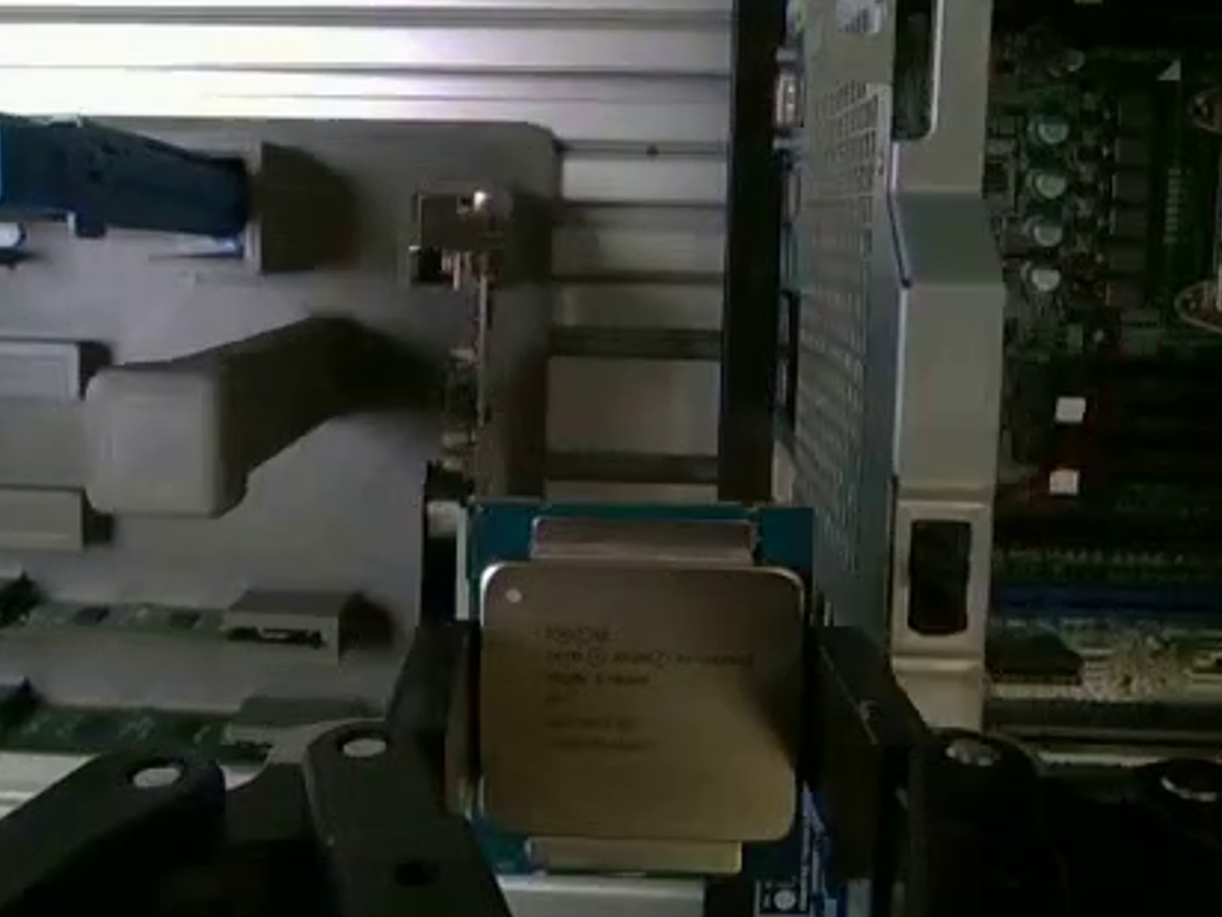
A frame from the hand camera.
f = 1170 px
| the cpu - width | 4 cm |
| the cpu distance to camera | 14 cm |
